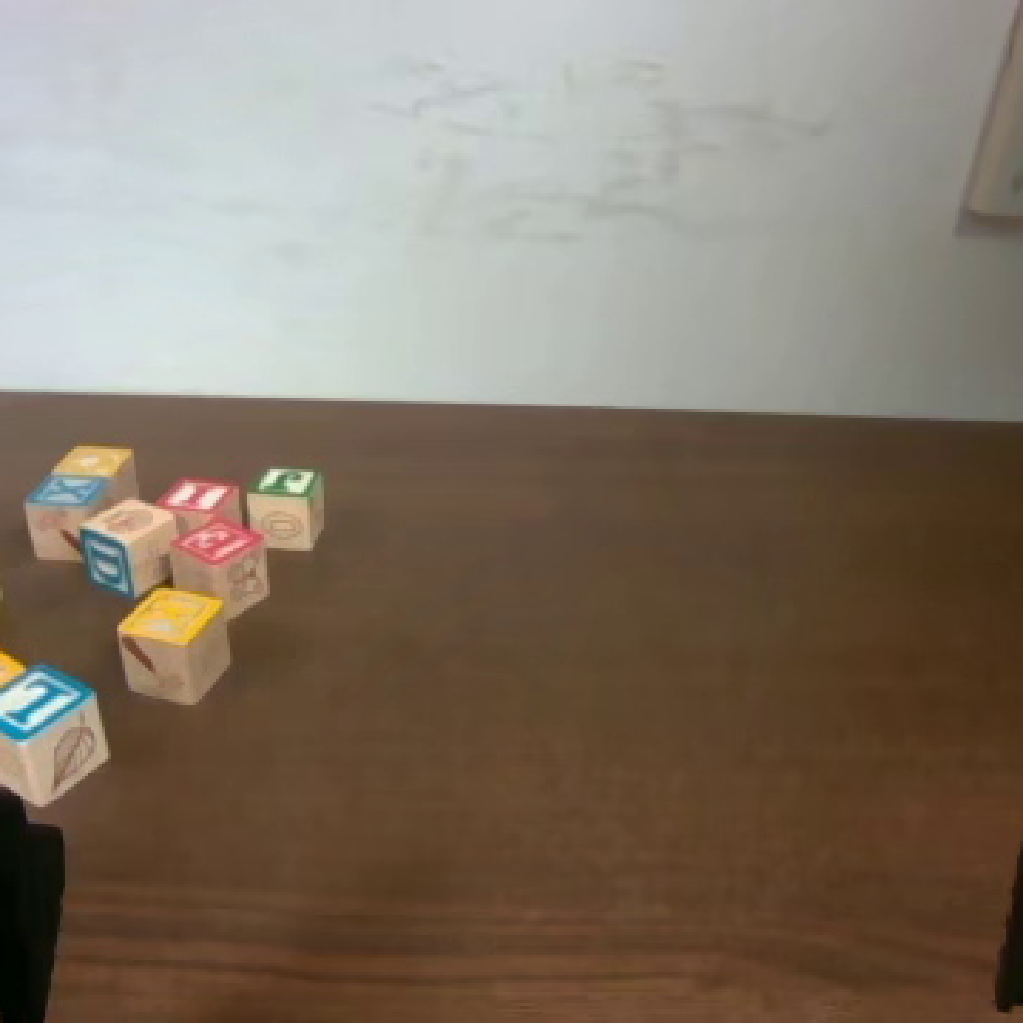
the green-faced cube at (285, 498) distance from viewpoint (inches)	17
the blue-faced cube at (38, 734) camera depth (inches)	12
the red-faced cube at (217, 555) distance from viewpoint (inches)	16
